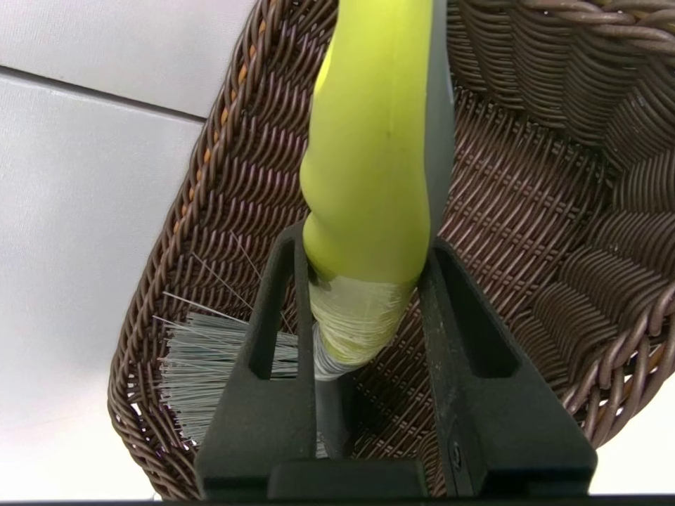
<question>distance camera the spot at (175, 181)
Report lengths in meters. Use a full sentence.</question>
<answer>The spot at (175, 181) lies at roughly 0.234 m from the camera.</answer>
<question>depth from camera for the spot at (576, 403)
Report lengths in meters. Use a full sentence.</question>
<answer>Looking through the camera, the spot at (576, 403) is about 0.138 m away.</answer>
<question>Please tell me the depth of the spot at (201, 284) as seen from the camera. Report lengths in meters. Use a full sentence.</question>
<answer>The distance from the camera to the spot at (201, 284) is 0.260 m.</answer>
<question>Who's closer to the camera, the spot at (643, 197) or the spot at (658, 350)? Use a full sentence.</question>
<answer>From the camera's viewpoint, the closer of the spot at (643, 197) and the spot at (658, 350) is the spot at (658, 350).</answer>
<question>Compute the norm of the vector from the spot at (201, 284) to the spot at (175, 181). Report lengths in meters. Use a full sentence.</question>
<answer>The Euclidean distance from the spot at (201, 284) to the spot at (175, 181) measures 0.061 m.</answer>
